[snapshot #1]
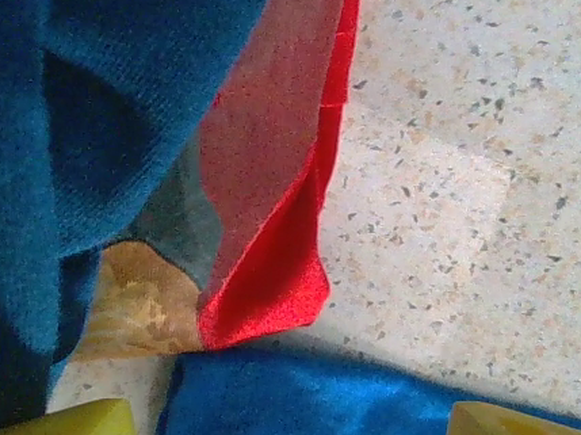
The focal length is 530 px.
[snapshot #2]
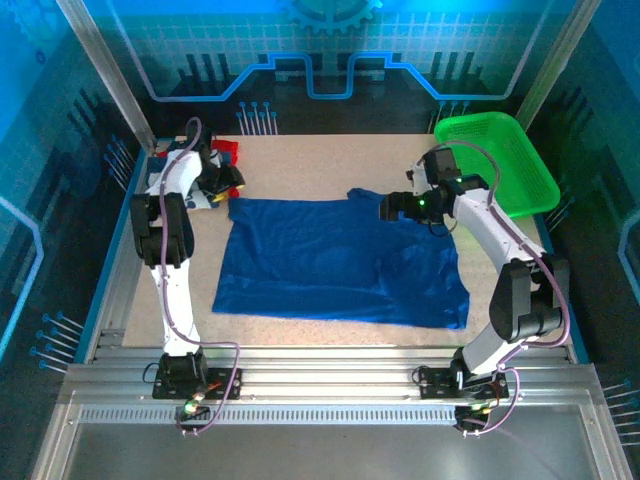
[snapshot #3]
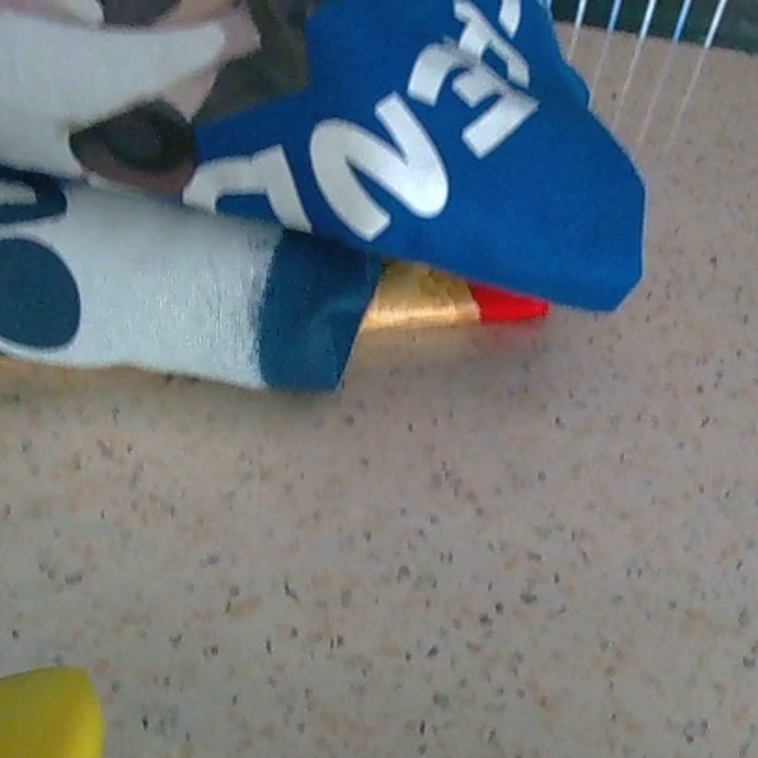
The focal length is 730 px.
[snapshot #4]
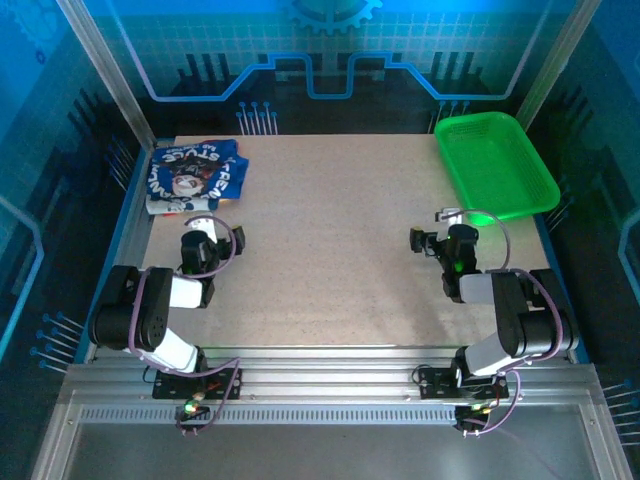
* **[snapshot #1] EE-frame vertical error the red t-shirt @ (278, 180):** 3.5 cm up
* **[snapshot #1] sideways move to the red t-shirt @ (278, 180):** 0.3 cm to the left
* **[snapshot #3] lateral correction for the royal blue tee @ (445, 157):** 0.3 cm to the left
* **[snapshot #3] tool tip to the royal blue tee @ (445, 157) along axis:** 10.6 cm
